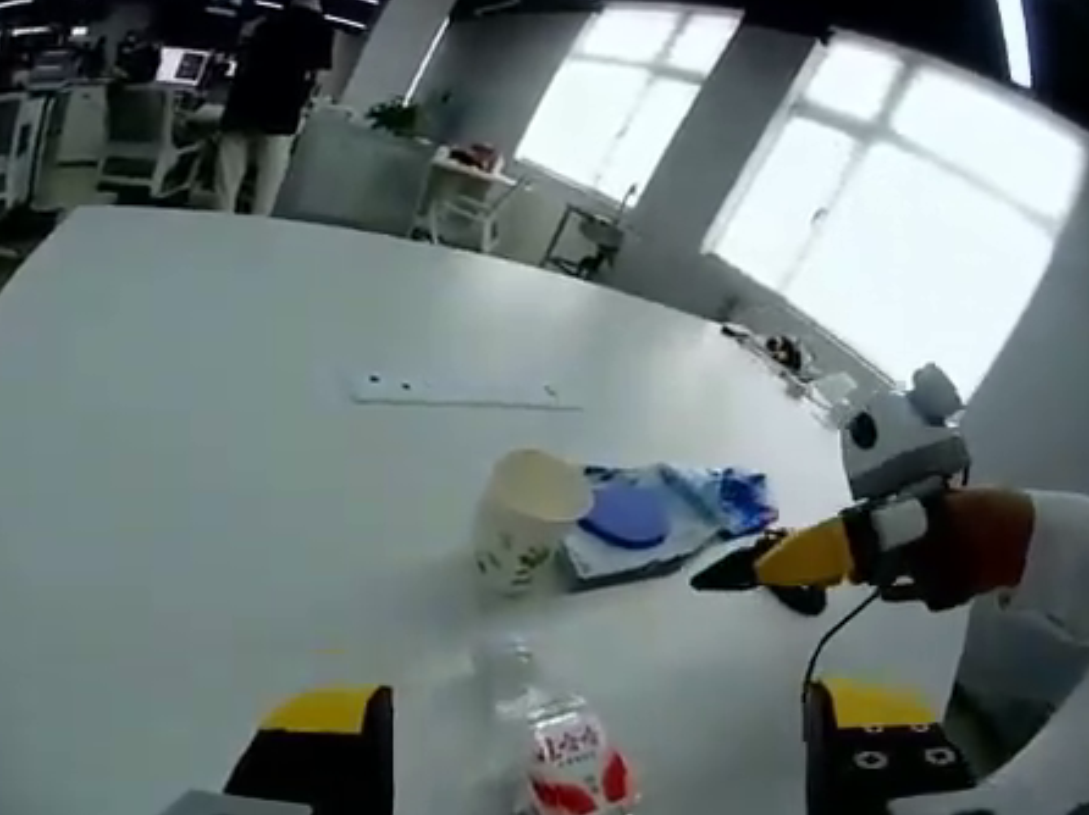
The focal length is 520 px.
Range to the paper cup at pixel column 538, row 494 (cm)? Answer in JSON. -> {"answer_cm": 33.0}
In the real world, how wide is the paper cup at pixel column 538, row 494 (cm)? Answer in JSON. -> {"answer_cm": 5.5}
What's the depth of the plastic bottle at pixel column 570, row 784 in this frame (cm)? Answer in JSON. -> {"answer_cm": 19.1}
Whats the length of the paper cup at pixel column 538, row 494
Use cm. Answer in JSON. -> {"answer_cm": 9.1}
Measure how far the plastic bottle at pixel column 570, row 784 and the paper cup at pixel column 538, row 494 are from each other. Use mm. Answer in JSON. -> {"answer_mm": 185}
